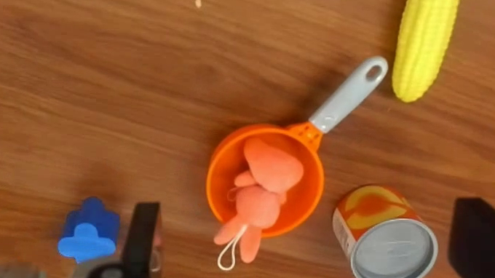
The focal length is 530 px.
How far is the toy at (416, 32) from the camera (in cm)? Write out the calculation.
Actual size ≈ 3.2 cm
Edge pixels: (400, 27), (448, 42)
Size in the image = √((448 − 400)² + (42 − 27)²) = 50 px
Distance = focal length × actual size ÷ size in the image = 530 × 3.2 ÷ 50 = 33.9 cm
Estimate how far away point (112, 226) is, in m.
0.41
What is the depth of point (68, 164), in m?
0.41
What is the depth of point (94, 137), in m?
0.41
